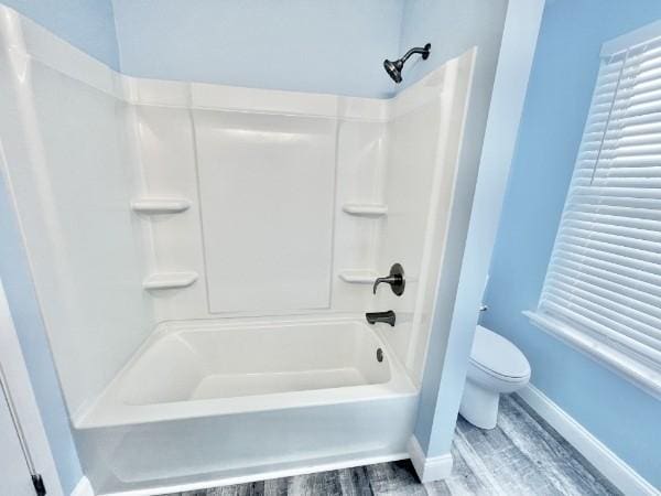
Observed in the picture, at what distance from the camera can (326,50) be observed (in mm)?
1461

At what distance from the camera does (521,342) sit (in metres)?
1.73

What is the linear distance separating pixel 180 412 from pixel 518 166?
229cm

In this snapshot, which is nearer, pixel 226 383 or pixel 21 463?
pixel 21 463

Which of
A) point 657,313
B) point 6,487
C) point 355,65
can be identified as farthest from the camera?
point 355,65

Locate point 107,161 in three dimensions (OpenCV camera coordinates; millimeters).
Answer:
(-961, -373, 1140)

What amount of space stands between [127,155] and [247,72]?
748 mm

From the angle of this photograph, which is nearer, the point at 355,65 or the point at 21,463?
the point at 21,463

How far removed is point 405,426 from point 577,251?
4.24ft

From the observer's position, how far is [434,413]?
1076 mm

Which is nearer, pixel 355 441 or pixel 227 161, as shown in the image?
pixel 355 441

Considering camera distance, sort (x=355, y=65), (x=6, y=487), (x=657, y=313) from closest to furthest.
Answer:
1. (x=6, y=487)
2. (x=657, y=313)
3. (x=355, y=65)

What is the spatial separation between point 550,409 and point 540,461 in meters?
0.33

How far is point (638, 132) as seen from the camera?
3.90 ft

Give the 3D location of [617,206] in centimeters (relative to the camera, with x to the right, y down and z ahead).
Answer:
(138, -20, 127)

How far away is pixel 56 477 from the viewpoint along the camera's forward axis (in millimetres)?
902

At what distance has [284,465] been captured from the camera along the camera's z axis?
116cm

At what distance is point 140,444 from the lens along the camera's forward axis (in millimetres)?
996

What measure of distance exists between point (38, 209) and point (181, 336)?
37.4 inches

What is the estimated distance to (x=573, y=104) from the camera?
4.73 ft

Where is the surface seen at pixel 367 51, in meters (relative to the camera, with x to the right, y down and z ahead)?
(0.21, -1.11, 1.50)

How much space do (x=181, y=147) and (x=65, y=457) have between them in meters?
1.36

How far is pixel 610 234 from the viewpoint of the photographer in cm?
129
